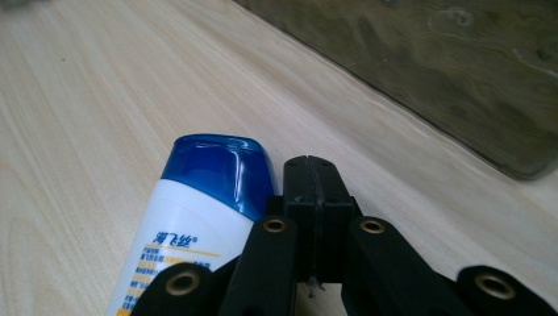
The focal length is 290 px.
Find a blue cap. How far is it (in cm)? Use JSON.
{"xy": [220, 163], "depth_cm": 10.4}
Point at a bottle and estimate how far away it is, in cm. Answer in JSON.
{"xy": [216, 186], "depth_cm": 10.0}
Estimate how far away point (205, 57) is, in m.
0.18
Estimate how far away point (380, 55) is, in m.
0.14
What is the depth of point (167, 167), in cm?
10.9
